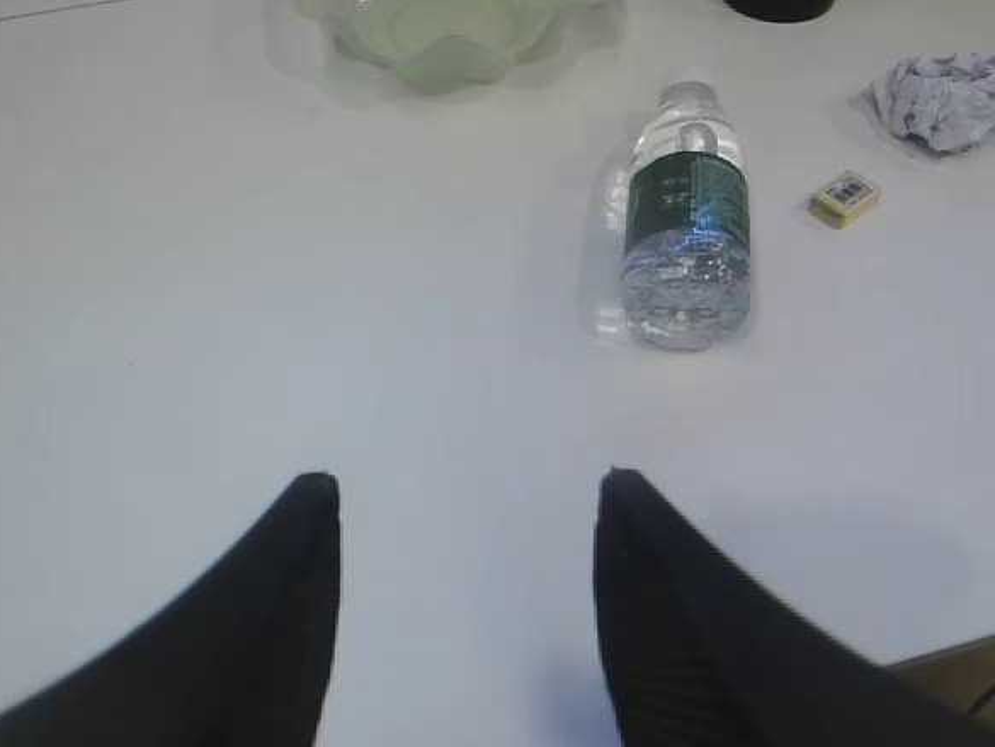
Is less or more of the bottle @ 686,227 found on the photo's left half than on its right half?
Less
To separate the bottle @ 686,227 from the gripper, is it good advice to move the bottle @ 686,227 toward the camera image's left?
No
